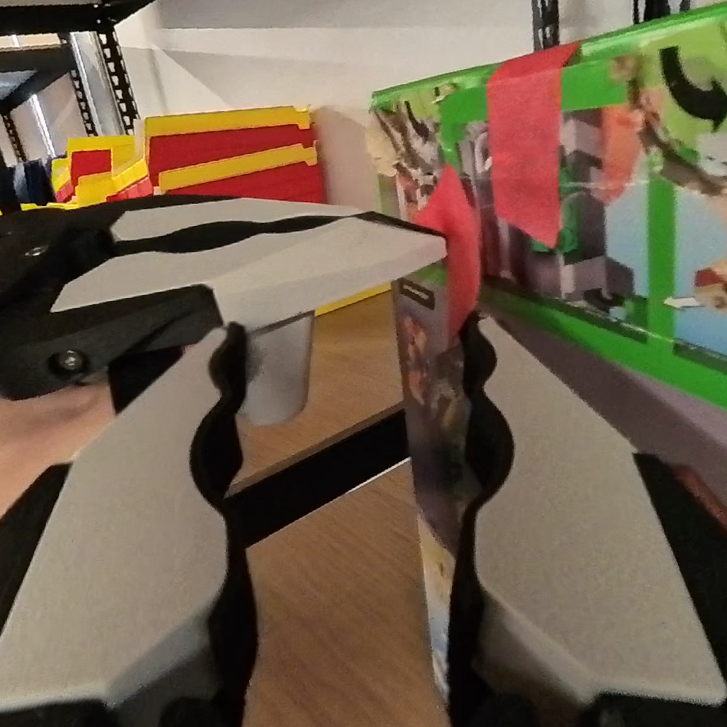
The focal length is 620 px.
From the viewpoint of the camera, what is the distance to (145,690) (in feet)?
0.209

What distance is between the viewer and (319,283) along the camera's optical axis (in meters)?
0.158

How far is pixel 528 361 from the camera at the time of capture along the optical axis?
0.374 feet

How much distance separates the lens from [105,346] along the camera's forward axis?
14.6cm

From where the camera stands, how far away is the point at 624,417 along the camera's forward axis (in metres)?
0.120

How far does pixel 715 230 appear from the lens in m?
0.089

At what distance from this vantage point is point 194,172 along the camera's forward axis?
3.059ft

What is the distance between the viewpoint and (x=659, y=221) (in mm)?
99

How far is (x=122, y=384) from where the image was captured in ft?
0.528

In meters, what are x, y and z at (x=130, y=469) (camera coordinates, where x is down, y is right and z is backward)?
(0.015, -0.034, -0.089)

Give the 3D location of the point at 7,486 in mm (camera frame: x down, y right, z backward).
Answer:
(36, -103, -176)
